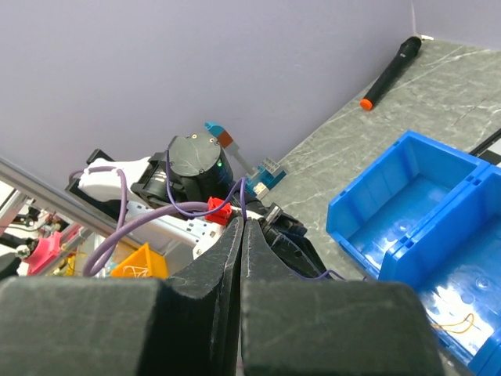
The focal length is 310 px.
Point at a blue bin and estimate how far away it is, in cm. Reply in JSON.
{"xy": [419, 174], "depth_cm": 62.0}
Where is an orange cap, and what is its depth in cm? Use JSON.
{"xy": [365, 103], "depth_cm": 79.7}
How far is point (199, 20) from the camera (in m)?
0.649
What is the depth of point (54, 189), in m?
0.697
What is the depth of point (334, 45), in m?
0.809
